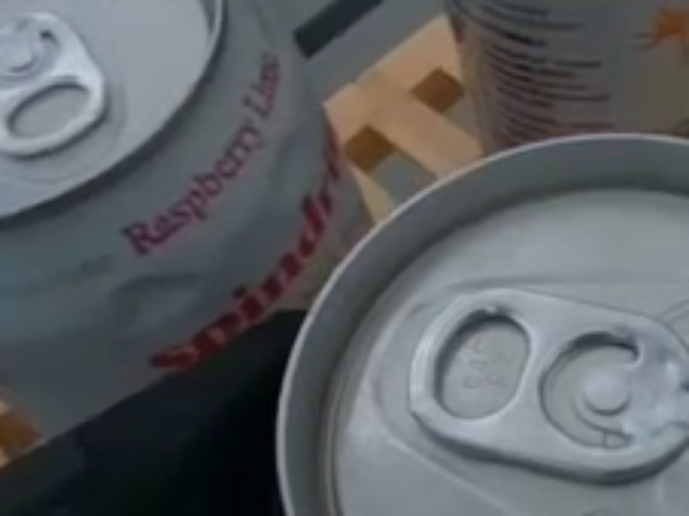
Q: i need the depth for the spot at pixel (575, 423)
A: Roughly 8.1 centimetres
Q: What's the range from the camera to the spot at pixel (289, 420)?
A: Roughly 8.7 centimetres
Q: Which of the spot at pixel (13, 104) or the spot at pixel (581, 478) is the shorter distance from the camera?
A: The spot at pixel (581, 478)
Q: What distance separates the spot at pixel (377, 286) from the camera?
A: Roughly 9.4 centimetres
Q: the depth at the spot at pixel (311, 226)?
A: Roughly 14.2 centimetres
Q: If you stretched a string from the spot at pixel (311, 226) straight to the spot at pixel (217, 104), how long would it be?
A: Roughly 2.4 centimetres
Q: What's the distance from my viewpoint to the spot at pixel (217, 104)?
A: Roughly 12.6 centimetres
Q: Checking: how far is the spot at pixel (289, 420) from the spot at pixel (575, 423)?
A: Roughly 2.4 centimetres
